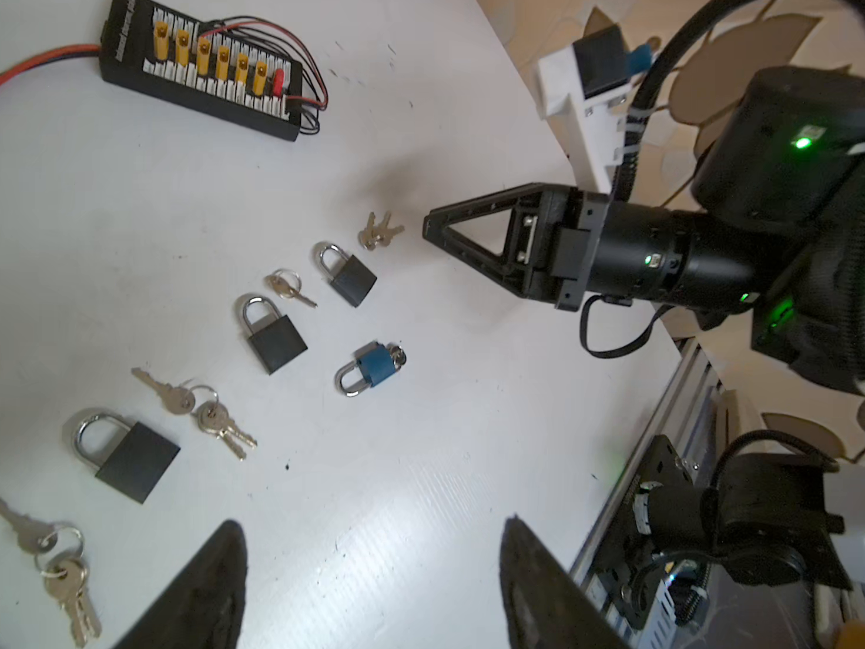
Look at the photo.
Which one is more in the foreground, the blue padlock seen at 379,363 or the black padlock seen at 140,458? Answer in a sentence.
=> Of the blue padlock seen at 379,363 and the black padlock seen at 140,458, the camera is closer to the black padlock.
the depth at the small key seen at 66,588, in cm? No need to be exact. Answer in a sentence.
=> The distance between the lens and the small key seen at 66,588 is 19 cm.
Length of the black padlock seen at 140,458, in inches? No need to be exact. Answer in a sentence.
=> Physically, the black padlock seen at 140,458 is about 2 in in length.
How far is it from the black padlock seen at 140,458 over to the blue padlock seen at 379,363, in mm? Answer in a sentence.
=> Measured in 3D, the distance from the black padlock seen at 140,458 to the blue padlock seen at 379,363 is 165 mm.
